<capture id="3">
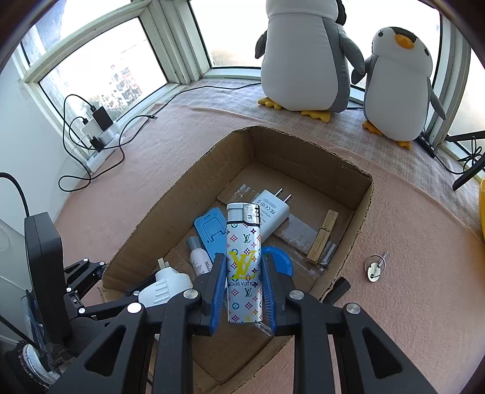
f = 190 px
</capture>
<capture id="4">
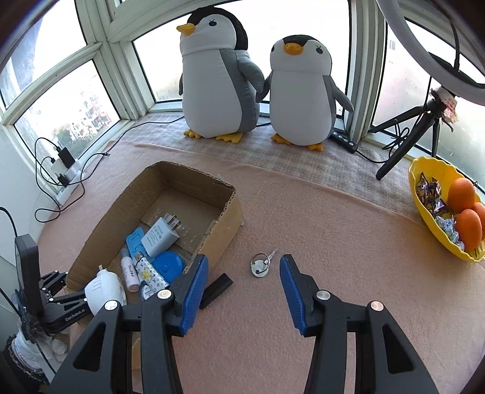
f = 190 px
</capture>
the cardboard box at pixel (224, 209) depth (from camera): 19.5 centimetres
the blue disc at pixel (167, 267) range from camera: 21.7 centimetres
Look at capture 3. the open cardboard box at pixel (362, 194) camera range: 16.4 centimetres
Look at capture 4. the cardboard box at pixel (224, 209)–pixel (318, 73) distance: 25.0 centimetres
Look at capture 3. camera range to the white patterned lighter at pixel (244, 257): 11.3 centimetres
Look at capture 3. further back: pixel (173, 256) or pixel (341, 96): pixel (341, 96)
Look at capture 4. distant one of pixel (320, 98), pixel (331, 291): pixel (320, 98)
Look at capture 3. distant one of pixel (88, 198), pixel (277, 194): pixel (88, 198)
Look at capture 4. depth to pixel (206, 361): 16.2 centimetres
